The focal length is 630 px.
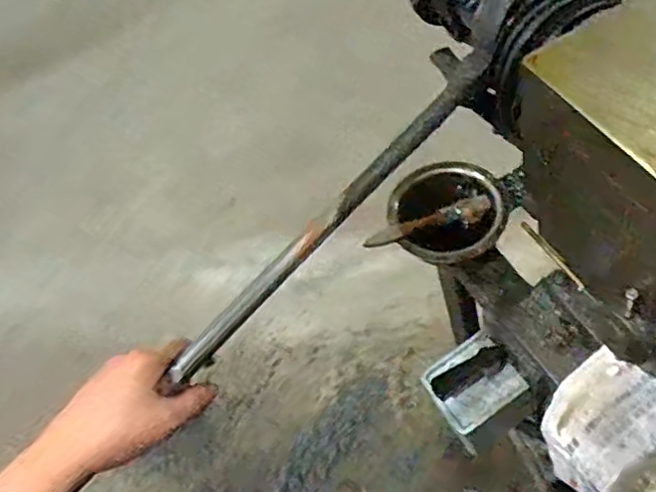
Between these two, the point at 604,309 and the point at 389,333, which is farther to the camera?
the point at 389,333

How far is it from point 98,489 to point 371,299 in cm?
66.8

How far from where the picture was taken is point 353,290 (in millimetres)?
1572

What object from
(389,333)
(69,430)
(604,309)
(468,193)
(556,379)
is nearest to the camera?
(69,430)

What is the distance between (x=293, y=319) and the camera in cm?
157.1

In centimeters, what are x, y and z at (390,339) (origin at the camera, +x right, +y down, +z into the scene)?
(15.6, 22.9, 154.7)

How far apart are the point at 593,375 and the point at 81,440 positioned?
1.433ft

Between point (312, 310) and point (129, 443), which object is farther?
point (312, 310)

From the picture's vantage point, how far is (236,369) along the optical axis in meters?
1.550

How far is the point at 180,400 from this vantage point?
49.4 cm

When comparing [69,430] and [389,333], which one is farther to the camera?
[389,333]

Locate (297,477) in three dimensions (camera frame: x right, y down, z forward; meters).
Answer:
(-0.056, 0.496, 1.400)

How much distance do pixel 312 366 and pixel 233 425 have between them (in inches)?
8.55

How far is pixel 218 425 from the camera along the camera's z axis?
1.491 meters

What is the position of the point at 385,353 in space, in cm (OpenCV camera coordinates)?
(14.4, 26.3, 155.0)

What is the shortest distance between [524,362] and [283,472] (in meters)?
0.884

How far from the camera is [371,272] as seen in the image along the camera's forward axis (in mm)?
1570

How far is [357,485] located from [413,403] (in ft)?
0.669

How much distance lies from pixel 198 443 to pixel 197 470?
0.057m

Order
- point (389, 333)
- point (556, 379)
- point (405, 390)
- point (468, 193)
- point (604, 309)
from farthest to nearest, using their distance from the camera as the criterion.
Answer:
point (389, 333)
point (405, 390)
point (468, 193)
point (556, 379)
point (604, 309)

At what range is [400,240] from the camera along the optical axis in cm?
69.5

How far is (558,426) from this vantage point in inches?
24.44

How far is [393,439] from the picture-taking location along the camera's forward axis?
53.47 inches
